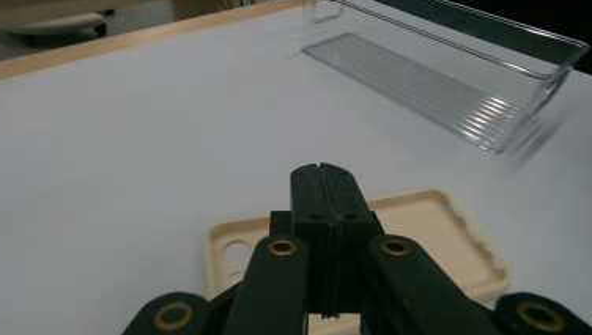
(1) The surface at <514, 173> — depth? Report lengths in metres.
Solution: Depth: 0.276 m.
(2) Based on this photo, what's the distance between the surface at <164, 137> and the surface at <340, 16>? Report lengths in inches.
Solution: Just about 9.7 in.
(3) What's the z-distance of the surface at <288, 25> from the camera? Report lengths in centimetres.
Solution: It's roughly 48.1 cm from the lens.
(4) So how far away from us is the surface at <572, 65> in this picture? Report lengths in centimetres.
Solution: 28.2 cm.
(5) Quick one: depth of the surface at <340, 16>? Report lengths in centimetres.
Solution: Roughly 39.4 cm.
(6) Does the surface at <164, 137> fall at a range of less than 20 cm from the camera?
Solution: No
